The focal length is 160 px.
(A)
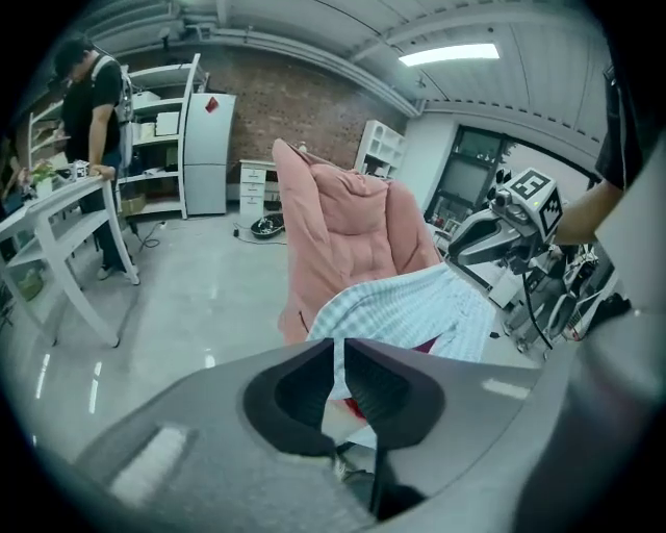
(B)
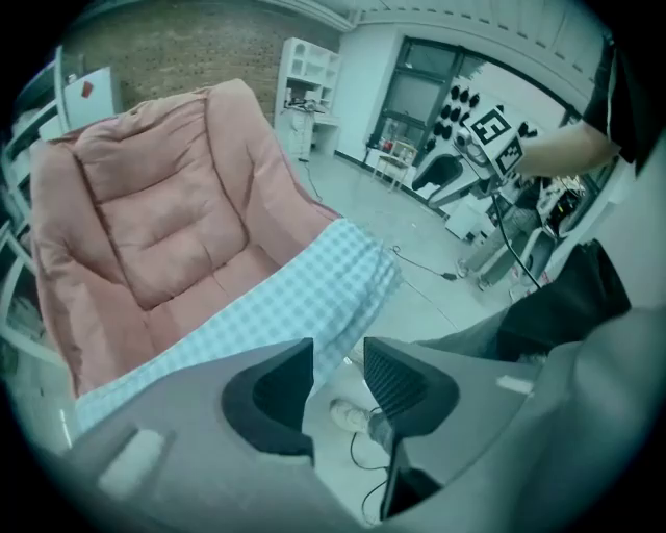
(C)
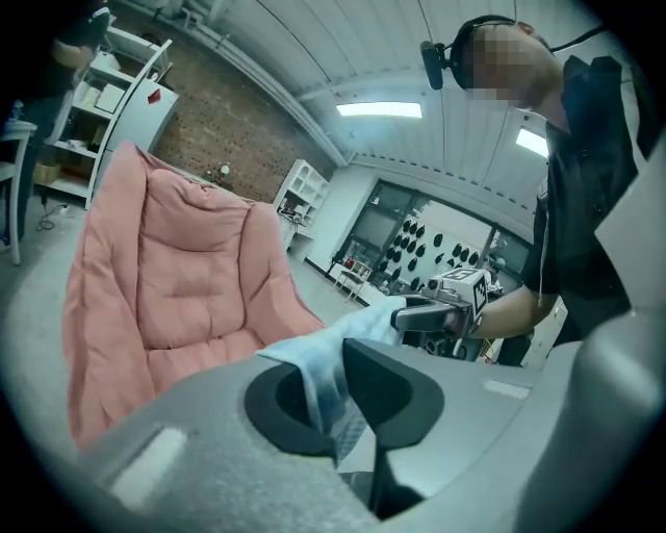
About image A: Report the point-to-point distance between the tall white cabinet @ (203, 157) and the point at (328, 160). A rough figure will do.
Approx. 2.1 m
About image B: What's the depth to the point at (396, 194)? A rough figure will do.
Approx. 2.2 m
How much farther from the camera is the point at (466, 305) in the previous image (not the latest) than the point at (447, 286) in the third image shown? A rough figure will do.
0.9 m
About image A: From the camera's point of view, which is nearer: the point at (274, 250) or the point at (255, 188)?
The point at (274, 250)
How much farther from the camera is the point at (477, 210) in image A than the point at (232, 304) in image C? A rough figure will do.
1.8 m
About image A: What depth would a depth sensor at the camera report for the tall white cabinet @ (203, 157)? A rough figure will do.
Approx. 1.3 m
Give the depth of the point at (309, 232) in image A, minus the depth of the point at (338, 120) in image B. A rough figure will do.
-2.1 m
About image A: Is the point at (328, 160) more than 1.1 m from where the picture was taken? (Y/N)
Y
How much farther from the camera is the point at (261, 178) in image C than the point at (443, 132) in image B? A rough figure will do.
0.9 m
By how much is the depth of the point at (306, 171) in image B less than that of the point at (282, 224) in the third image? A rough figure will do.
0.7 m
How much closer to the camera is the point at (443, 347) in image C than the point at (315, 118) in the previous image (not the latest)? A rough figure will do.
1.8 m
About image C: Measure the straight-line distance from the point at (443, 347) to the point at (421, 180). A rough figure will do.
Approx. 3.3 m
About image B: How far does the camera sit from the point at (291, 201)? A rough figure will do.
Approx. 0.3 m
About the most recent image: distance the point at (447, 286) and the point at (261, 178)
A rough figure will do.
Approx. 3.3 m
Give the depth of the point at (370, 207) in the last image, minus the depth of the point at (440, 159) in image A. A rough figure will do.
1.0 m
